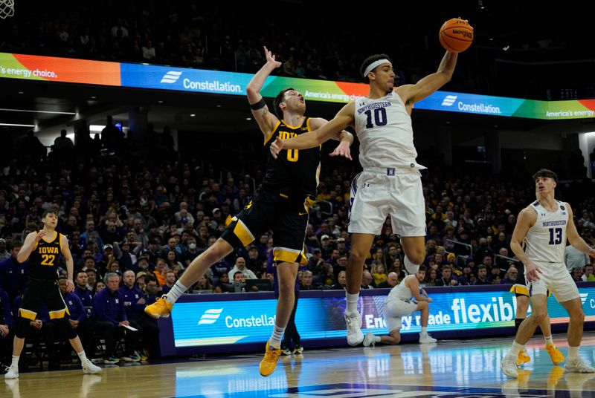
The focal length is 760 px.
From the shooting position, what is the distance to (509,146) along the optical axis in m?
37.0

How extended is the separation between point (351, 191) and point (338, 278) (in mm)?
9360

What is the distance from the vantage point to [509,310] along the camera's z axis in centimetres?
1853

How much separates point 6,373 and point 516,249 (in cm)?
780

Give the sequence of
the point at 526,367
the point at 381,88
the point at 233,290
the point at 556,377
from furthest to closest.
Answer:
the point at 233,290
the point at 526,367
the point at 556,377
the point at 381,88

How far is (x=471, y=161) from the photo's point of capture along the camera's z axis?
35812 mm

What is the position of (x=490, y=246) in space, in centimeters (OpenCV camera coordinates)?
(638, 159, 2505)

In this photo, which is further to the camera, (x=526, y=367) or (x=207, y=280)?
(x=207, y=280)

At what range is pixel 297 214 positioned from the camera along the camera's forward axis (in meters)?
7.79

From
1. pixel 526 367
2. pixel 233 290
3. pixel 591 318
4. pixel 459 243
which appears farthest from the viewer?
pixel 459 243

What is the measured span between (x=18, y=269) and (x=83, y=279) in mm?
1376

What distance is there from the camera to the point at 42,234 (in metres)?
11.2

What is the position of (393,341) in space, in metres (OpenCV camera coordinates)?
(2.00, 2.98, 15.84)

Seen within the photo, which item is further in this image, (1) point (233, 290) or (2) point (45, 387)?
(1) point (233, 290)

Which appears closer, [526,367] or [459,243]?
[526,367]

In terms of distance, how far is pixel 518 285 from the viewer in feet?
38.3

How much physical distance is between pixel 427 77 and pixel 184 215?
43.0ft

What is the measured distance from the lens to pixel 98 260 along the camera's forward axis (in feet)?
53.4

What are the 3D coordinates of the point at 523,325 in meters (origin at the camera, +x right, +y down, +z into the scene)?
(2.85, 1.60, 9.56)

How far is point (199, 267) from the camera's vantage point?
7.41 m

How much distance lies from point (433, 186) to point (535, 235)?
62.2 ft

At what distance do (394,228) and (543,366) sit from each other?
15.0 ft

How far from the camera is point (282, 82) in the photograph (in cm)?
2486
